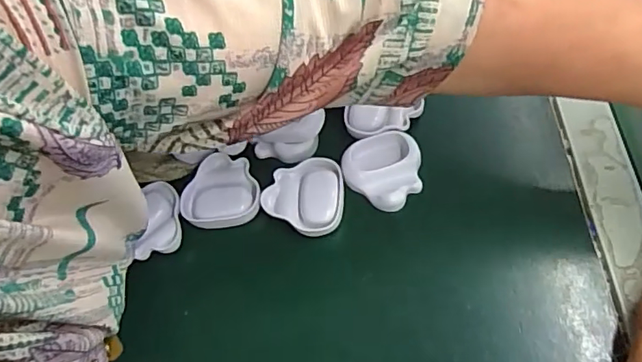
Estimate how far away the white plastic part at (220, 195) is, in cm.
42.3
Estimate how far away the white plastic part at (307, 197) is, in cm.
40.7
